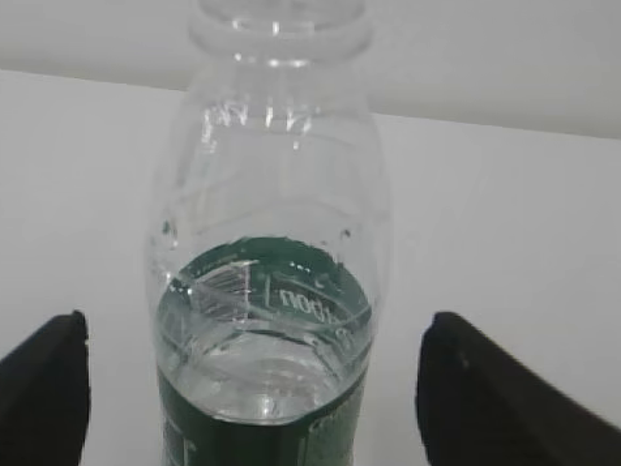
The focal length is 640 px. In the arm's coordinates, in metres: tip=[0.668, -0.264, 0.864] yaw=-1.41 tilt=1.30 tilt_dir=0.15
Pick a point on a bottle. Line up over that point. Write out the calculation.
Bottle: at (239, 452)
Going straight down, the gripper lands at: (241, 452)
Offset right in the picture ≈ -0.001 m
Offset up in the picture ≈ 0.002 m
Picture right, in the arm's axes = (cos(yaw), sin(yaw)) = (cos(-1.41), sin(-1.41)) = (0.160, -0.987)
Picture up, in the arm's axes = (-sin(yaw), cos(yaw)) = (0.987, 0.160)
Move = offset right × picture right + offset up × picture up = -0.001 × (0.160, -0.987) + 0.002 × (0.987, 0.160) = (0.002, 0.001) m
Target = tip + move = (0.668, -0.264) + (0.002, 0.001) = (0.670, -0.263) m
Distance to move = √(0.002² + 0.001²) = 0.002 m
Lined up to begin with (within 0.02 m)? 0.002 < 0.02, so yes
